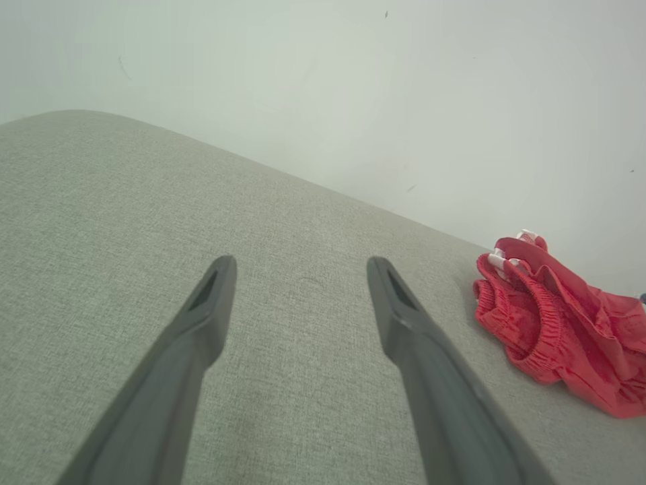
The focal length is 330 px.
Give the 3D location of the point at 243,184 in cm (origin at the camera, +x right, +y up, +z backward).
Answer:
(-9.0, 6.7, -36.9)

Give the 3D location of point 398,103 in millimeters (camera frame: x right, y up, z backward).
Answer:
(132, 246, -598)

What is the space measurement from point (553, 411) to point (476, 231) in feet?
1.66

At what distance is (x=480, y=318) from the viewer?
304 mm

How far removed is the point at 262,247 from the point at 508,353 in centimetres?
23.2

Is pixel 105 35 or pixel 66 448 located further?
pixel 105 35

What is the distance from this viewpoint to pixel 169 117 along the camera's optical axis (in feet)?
1.95

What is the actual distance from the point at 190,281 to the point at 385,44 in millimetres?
521

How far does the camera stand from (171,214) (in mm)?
273

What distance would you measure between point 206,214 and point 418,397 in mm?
259

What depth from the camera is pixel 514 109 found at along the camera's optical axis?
60.8 centimetres

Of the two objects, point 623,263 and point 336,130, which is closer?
point 336,130

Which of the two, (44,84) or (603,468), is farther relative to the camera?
(44,84)

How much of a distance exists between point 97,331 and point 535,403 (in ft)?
1.06

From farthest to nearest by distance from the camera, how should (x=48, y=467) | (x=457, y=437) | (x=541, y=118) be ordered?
1. (x=541, y=118)
2. (x=48, y=467)
3. (x=457, y=437)

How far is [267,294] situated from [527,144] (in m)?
0.62

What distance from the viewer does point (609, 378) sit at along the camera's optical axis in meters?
0.27

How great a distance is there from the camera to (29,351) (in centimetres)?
15.1

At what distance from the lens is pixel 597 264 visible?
0.77 m

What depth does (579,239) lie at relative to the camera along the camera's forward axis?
2.427 ft

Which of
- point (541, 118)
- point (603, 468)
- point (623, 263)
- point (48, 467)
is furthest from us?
point (623, 263)

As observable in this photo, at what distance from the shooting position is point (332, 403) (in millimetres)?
197

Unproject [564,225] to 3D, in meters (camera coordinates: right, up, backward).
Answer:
(0.507, 0.036, -0.721)
